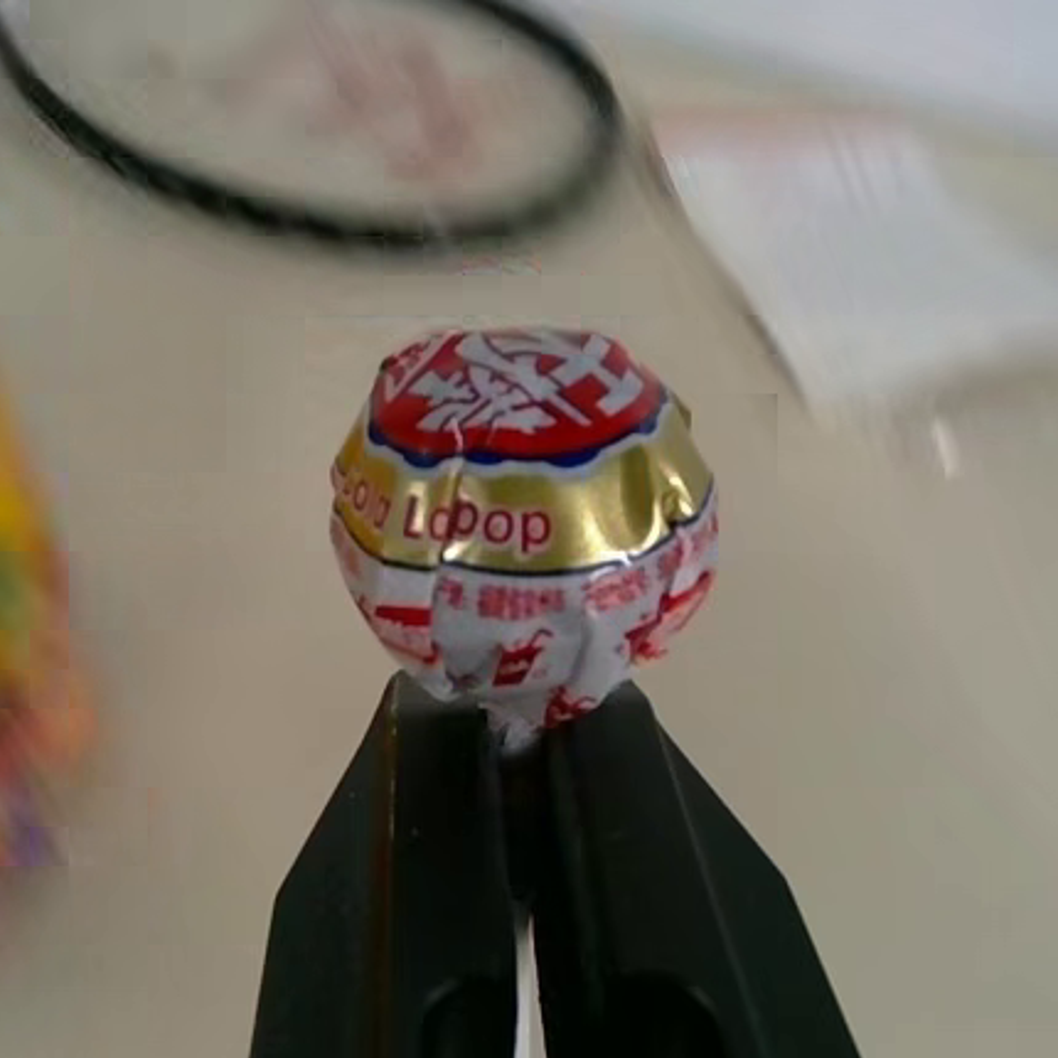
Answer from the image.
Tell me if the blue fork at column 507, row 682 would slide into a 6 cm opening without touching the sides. There isn't a blue fork in this view.
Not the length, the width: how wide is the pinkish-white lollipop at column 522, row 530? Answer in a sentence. I'd estimate 3.0 cm.
